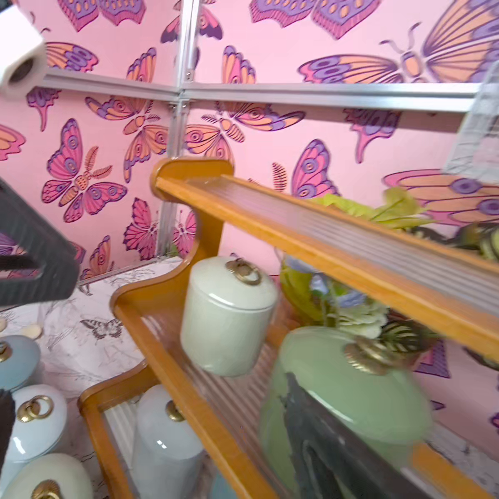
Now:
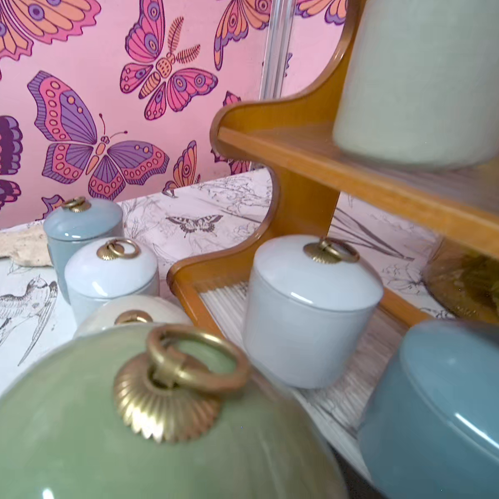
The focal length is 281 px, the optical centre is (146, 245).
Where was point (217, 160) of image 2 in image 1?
[128, 248]
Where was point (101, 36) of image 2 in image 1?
[24, 161]
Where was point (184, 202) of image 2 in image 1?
[97, 301]
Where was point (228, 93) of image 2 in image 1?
[136, 199]
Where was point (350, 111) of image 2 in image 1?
[185, 332]
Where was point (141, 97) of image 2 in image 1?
[61, 205]
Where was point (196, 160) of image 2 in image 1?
[110, 250]
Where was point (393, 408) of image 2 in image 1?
out of view
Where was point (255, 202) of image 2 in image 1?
hidden
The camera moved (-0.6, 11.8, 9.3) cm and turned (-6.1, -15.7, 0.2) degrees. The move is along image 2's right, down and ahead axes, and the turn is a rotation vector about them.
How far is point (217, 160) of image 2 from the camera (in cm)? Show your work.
In image 1: (128, 248)
Lens distortion: small, but non-square pixels can throw off triangulation
Estimated depth ≈ 68.1 cm
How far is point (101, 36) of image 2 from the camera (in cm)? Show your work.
In image 1: (24, 161)
Lens distortion: small, but non-square pixels can throw off triangulation
Estimated depth ≈ 47.4 cm
